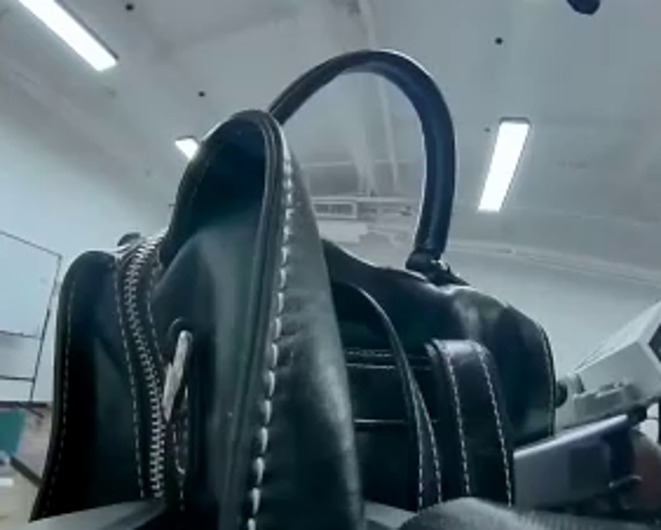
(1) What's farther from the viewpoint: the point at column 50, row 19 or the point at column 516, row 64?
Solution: the point at column 516, row 64
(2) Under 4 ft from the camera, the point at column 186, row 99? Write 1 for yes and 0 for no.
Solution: 0
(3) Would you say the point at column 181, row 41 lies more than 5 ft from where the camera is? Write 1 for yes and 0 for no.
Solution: 1
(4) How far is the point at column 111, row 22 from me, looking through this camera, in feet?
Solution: approx. 7.4 ft
